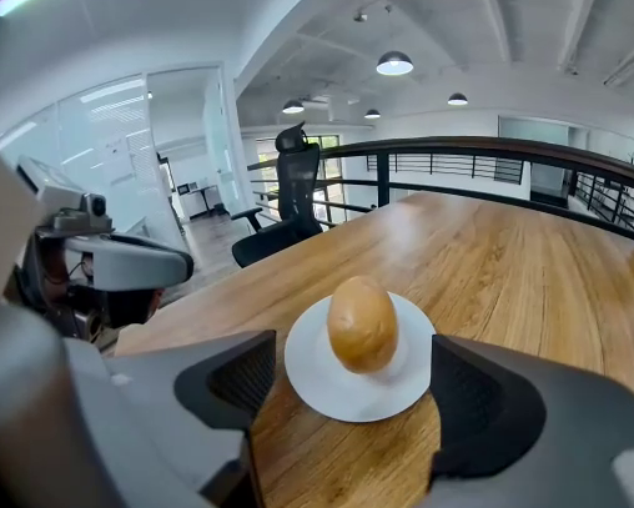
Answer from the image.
Query: which is deeper the spot at pixel [458, 121] or the spot at pixel [302, 151]
Format: JSON
Result: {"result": "spot at pixel [458, 121]"}
Query: From where this photo was taken, how far away is the spot at pixel [482, 215], in cm? Format: JSON
Result: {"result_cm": 39.1}
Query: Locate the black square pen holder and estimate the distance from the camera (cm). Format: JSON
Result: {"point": null, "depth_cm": null}
Query: How far does the food lie from the point of view of this shot, in cm? Format: JSON
Result: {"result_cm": 13.2}
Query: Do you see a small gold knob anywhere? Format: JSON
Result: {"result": false}
